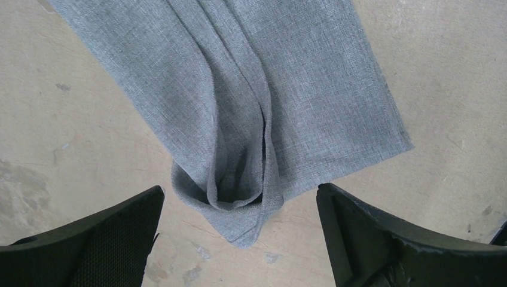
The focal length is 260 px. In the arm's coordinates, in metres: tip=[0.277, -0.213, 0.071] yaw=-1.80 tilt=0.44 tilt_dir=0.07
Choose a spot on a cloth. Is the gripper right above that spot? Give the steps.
Cloth: pixel (249, 78)
Going straight down, the gripper lands at: (251, 166)
Gap right in the image ≈ -0.005 m
Gap up in the image ≈ 0.055 m
Image right, in the arm's axes = (cos(yaw), sin(yaw)) = (cos(-1.80), sin(-1.80)) = (-0.227, -0.974)
Image up, in the arm's axes = (-sin(yaw), cos(yaw)) = (0.974, -0.227)
Move = gap right × image right + gap up × image up = -0.005 × (-0.227, -0.974) + 0.055 × (0.974, -0.227) = (0.055, -0.008) m
Target = tip + move = (0.277, -0.213) + (0.055, -0.008) = (0.332, -0.221) m
Length of the move = √(0.055² + (-0.008)²) = 0.056 m
Lined up (within 0.02 m)? 0.056 ≥ 0.02, so no
